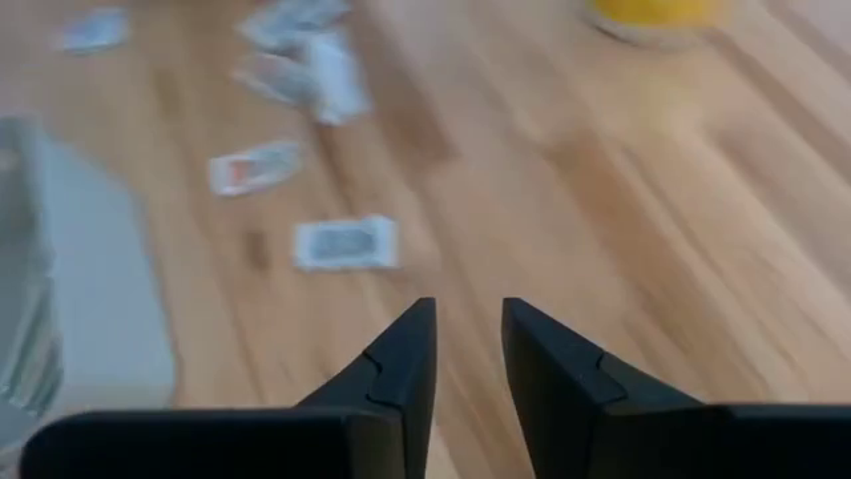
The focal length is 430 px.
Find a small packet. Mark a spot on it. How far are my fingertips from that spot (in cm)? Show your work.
Where the fingertips would meet: pixel (474, 312), depth: about 10.9 cm
Small packet: pixel (246, 172), depth: about 30.9 cm
Forward = object depth - fingertip depth = 30.9 - 10.9 = 20.0 cm
Right of the fingertips: about -14.5 cm
Down from the fingertips: about -6.7 cm
Total distance = sqrt(forward^2 + right^2 + down^2) = sqrt(20.0^2 + (-14.5)^2 + (-6.7)^2) = 25.6 cm
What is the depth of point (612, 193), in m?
0.261
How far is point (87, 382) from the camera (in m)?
0.206
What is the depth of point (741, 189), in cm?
24.9
